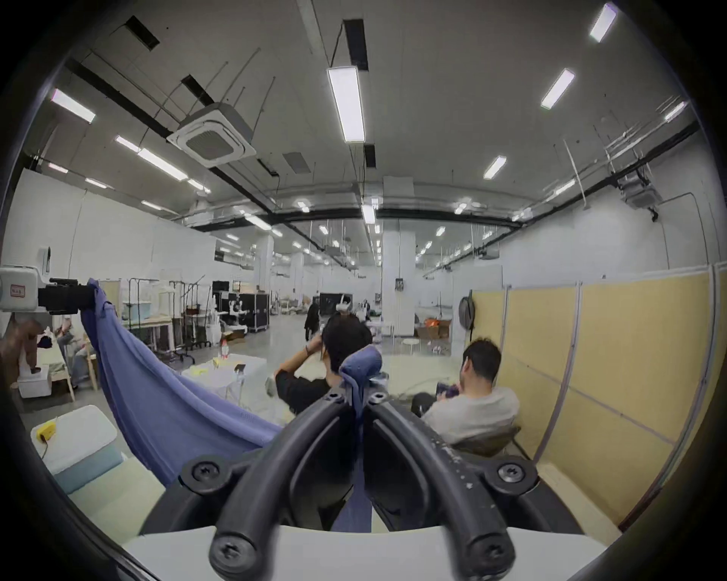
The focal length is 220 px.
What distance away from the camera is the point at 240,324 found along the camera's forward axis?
5556 mm

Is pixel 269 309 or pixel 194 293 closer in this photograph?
pixel 194 293

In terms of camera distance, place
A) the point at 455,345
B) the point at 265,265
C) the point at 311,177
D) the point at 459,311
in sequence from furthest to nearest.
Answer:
1. the point at 265,265
2. the point at 311,177
3. the point at 455,345
4. the point at 459,311

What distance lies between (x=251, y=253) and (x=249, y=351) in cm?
429.7

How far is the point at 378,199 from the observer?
236.42 inches

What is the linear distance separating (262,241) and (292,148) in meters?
3.547

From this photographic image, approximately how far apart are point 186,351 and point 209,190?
18.531 ft

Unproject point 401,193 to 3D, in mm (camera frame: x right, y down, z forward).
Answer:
(1174, -3019, 6157)

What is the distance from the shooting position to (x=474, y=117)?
10.740ft

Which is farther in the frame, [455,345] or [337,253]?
[337,253]

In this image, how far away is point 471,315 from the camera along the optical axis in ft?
8.431

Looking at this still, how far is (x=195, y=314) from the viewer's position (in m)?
3.964

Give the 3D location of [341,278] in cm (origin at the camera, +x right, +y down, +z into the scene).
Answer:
(-77.3, -44.4, 727.5)

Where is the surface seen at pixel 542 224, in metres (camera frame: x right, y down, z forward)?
(5.653, -2.113, 5.032)

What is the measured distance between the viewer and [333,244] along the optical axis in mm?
7434

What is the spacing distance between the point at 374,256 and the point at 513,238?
5.292m

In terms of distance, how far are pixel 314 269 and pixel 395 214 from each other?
3.457 m

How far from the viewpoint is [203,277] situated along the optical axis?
5.062m

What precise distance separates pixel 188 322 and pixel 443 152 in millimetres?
7735

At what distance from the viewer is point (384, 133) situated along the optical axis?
14.138 ft

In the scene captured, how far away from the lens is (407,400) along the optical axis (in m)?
1.549

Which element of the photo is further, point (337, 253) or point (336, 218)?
point (337, 253)

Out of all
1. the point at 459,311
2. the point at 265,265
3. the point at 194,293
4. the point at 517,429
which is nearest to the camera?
the point at 517,429
